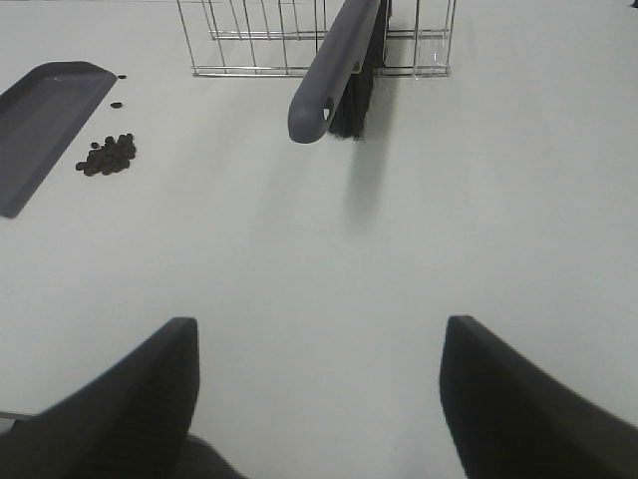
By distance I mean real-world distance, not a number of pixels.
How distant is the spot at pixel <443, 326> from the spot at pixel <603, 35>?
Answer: 433 millimeters
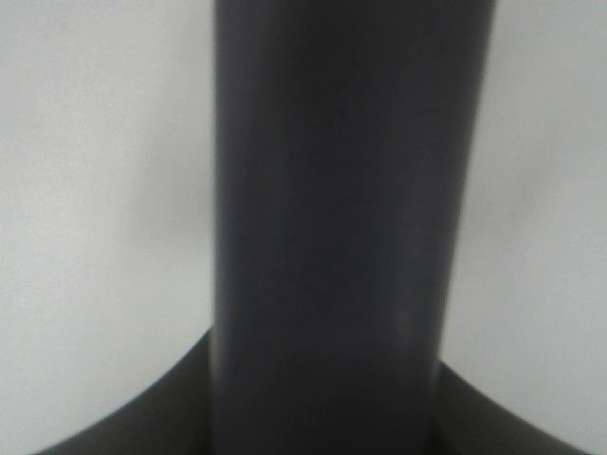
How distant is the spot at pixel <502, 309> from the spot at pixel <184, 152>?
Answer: 163 millimeters
